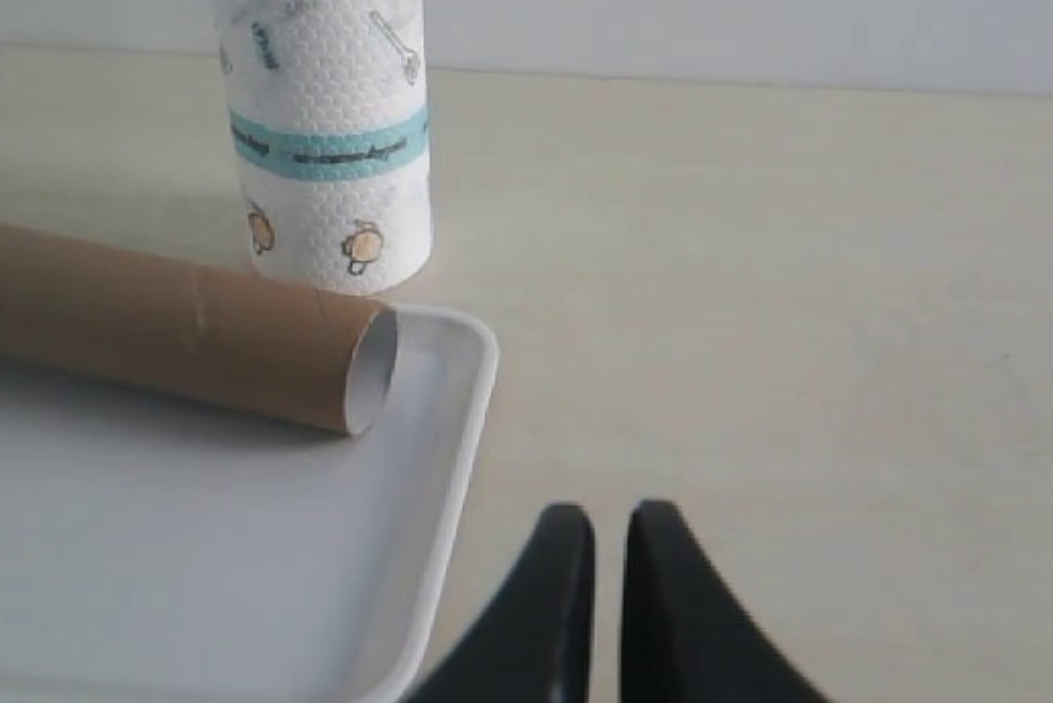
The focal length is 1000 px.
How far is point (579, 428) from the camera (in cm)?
38.6
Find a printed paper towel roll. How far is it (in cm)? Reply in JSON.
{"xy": [320, 64], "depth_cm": 38.9}
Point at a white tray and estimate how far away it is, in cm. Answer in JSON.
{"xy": [178, 573], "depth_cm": 32.1}
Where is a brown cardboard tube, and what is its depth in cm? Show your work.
Position in the image: (165, 320)
Edges: (161, 391), (190, 264)
Apparent size = sqrt((190 - 161)^2 + (391 - 264)^2) = 130 px
Physical size ≈ 4.7 cm
Depth = focal length * physical size / apparent size = 1000 * 4.7 / 130 = 36.2 cm
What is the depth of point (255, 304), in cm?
35.8
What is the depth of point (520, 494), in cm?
35.7
